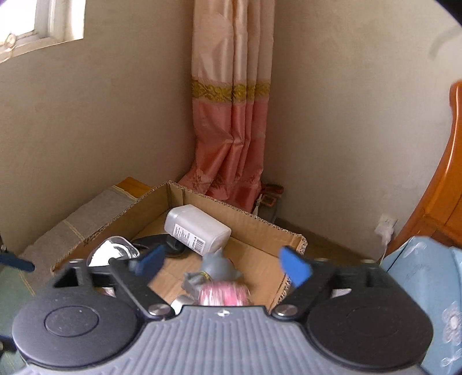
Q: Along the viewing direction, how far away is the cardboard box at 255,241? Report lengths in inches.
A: 13.4 in.
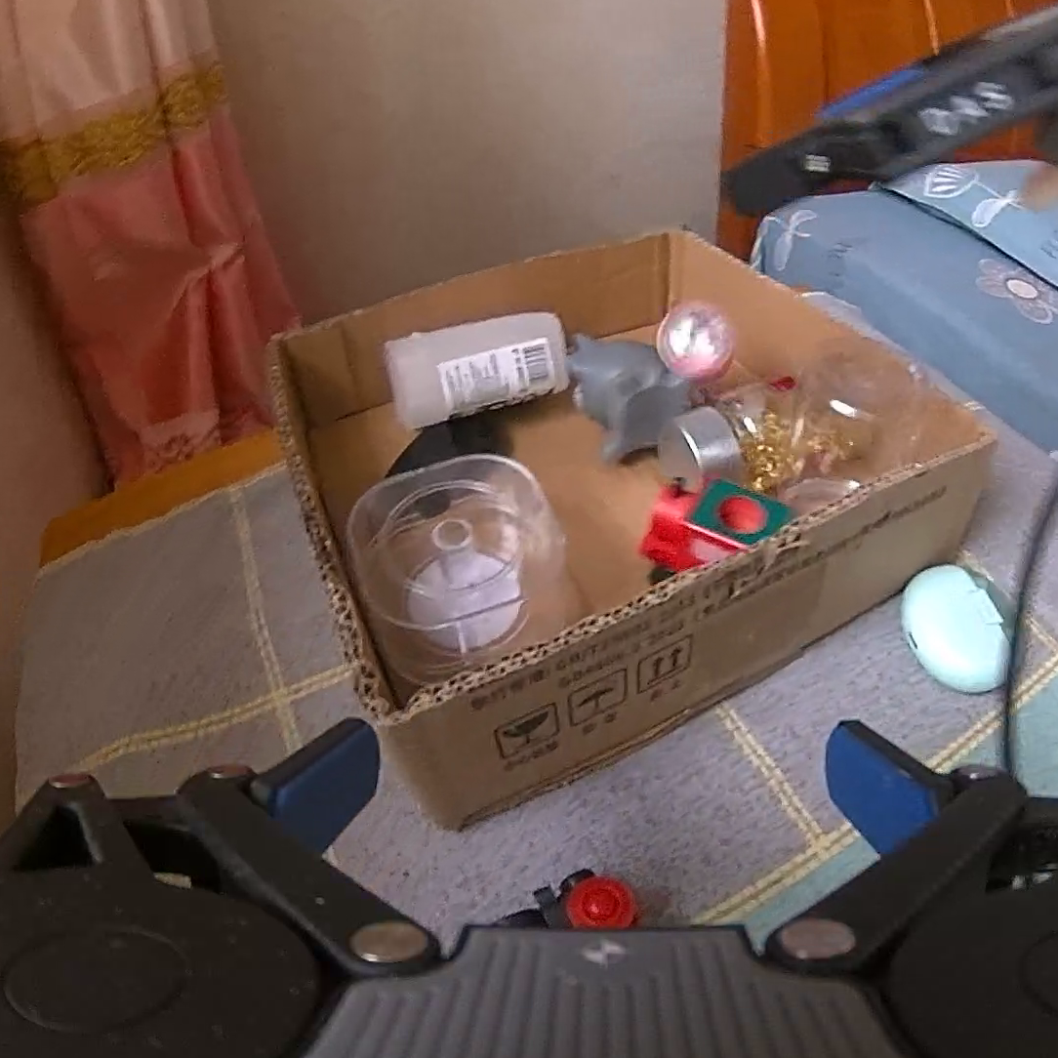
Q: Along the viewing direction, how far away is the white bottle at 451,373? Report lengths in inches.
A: 12.9 in.
